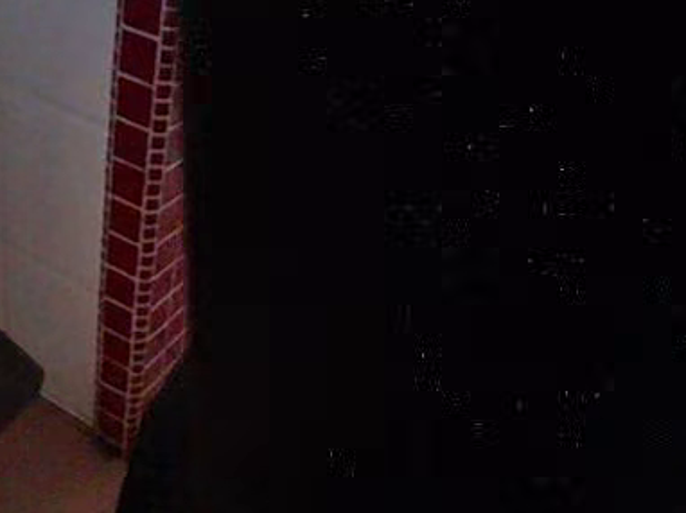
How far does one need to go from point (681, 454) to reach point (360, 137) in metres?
0.03

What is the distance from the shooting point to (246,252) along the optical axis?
5.3 cm

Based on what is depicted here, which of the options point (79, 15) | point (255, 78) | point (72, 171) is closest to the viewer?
point (255, 78)

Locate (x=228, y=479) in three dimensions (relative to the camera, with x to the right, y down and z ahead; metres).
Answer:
(-0.010, 0.019, 0.063)

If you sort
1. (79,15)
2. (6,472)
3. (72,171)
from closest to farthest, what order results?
(79,15) → (72,171) → (6,472)

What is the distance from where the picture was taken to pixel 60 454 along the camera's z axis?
38.74 inches

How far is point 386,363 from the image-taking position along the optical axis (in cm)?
5.8

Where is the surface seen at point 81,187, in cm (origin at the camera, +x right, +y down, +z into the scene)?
(-30.3, -8.0, 81.3)

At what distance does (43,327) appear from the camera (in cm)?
97.7

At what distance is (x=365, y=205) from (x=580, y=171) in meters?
0.01

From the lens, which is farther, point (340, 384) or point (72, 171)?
point (72, 171)

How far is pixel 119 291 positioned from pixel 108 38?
30.6cm

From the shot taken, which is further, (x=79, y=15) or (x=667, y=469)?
(x=79, y=15)

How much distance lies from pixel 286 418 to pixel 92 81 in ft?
2.45

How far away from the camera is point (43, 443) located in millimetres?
991

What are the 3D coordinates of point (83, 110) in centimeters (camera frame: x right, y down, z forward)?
(-28.1, -15.9, 75.7)

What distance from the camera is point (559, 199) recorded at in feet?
0.16

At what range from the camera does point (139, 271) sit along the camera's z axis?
0.82 m

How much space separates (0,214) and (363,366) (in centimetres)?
96.1

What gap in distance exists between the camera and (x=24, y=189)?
86.2 cm

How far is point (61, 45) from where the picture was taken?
2.395ft

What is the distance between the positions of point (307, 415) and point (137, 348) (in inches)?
34.48
